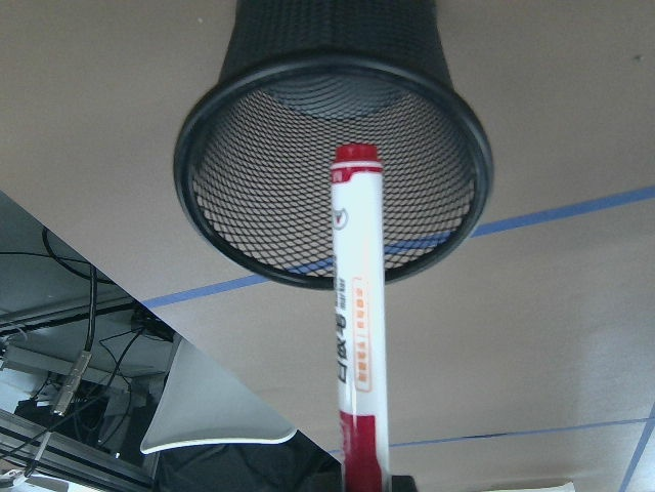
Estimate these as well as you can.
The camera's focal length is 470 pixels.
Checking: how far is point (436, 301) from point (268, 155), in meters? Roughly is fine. Roughly 0.21 meters.
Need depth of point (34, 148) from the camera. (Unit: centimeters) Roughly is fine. Roughly 26 centimeters.
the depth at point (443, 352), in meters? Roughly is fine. Roughly 0.43 meters.
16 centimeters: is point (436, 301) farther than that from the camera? Yes.
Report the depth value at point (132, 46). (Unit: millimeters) Roughly 212 millimeters.
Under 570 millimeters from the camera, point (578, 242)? Yes.
